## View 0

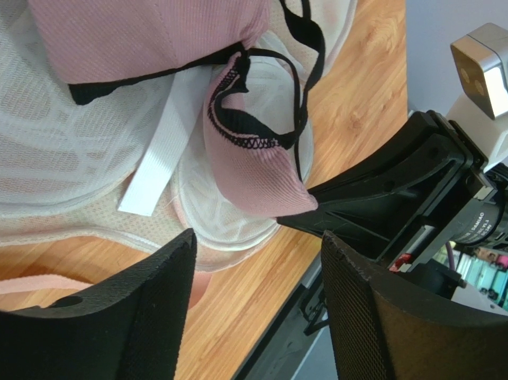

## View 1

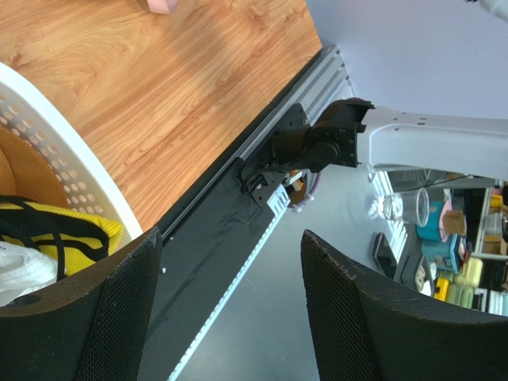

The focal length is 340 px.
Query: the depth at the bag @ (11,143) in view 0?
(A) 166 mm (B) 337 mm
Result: (A)
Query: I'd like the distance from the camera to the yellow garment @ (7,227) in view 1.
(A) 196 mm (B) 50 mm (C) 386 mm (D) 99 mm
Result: (A)
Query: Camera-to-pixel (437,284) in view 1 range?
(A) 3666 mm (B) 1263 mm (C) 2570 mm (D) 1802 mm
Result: (A)
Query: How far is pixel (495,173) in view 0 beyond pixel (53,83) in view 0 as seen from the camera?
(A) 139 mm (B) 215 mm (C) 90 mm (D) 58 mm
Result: (D)
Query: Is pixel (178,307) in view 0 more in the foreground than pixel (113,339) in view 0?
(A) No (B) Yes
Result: (A)
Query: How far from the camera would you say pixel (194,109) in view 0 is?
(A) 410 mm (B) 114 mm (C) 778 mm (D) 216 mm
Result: (D)
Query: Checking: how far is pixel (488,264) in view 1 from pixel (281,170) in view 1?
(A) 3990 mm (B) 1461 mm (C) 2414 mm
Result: (A)
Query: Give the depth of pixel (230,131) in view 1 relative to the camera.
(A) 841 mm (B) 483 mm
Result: (B)
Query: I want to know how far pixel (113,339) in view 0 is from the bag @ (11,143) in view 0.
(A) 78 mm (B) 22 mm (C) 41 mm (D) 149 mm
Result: (D)
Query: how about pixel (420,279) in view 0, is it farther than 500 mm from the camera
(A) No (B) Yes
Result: (A)
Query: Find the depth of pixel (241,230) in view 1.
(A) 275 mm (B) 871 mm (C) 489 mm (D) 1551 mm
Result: (C)
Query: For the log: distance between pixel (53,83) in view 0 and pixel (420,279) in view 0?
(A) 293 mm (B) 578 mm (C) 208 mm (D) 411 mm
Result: (D)
